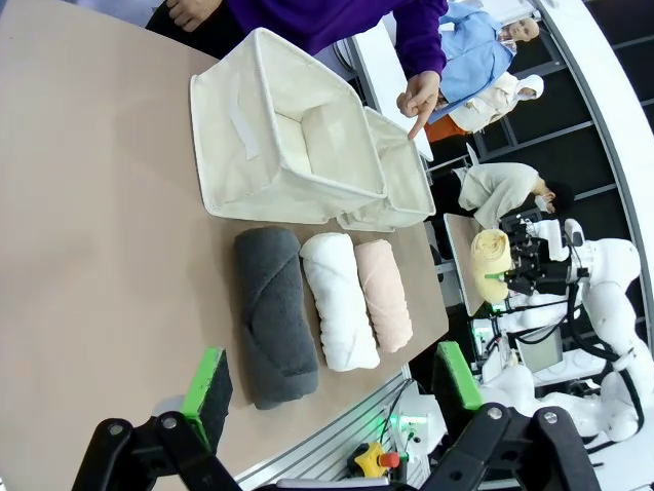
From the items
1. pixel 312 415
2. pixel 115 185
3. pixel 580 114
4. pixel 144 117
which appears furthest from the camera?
pixel 580 114

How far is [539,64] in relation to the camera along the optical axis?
125.45 inches

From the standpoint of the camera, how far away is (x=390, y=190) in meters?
0.929

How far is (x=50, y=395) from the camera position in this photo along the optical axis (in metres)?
0.232

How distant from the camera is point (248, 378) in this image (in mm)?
428

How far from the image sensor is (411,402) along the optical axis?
3.294ft

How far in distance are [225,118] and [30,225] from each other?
0.891 feet

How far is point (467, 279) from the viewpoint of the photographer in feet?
6.749

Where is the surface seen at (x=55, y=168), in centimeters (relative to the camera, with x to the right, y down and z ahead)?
(-26.3, -7.6, 29.0)

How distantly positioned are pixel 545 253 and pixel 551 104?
11.565 ft

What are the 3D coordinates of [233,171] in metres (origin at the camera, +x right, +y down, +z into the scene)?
(-0.113, -0.091, 0.438)

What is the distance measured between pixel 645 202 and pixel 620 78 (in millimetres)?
1244

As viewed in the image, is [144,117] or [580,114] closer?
[144,117]

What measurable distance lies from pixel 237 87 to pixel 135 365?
0.344 meters

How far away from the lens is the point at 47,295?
0.846 ft

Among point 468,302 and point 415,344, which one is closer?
point 415,344

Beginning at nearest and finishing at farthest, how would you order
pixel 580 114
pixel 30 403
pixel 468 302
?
pixel 30 403 < pixel 468 302 < pixel 580 114

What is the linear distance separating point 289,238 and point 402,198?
1.731 feet

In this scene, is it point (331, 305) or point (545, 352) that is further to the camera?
point (545, 352)

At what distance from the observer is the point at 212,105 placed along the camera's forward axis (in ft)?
1.501

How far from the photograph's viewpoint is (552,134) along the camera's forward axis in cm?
325.1

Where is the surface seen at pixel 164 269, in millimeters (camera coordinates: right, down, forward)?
(-175, 26, 376)

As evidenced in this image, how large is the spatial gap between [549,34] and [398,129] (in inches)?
145.15
